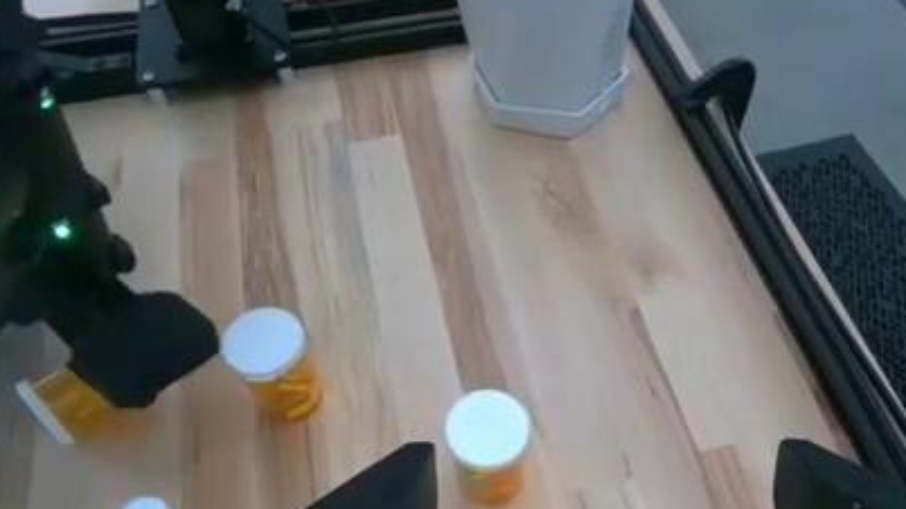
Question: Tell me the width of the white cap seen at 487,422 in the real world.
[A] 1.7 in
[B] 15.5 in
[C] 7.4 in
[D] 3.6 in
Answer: [A] 1.7 in

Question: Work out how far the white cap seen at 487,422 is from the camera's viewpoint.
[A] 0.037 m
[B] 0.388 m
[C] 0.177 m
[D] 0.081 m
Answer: [B] 0.388 m

